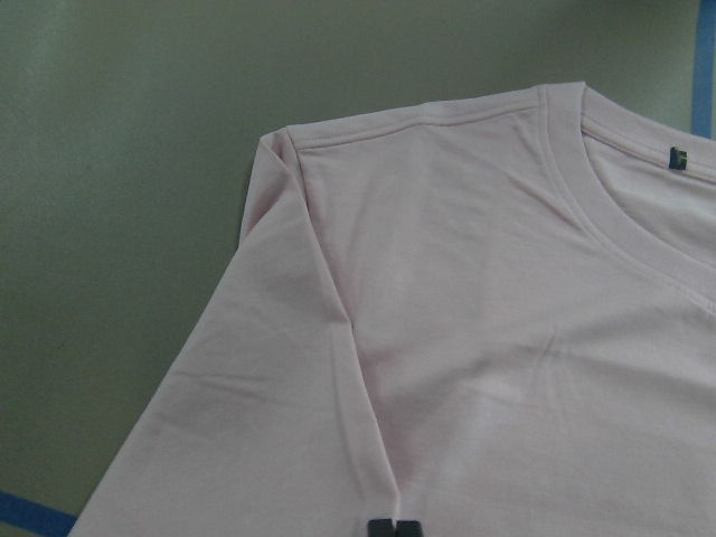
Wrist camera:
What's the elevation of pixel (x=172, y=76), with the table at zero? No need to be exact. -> 0 millimetres.
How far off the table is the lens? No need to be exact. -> 223 millimetres.
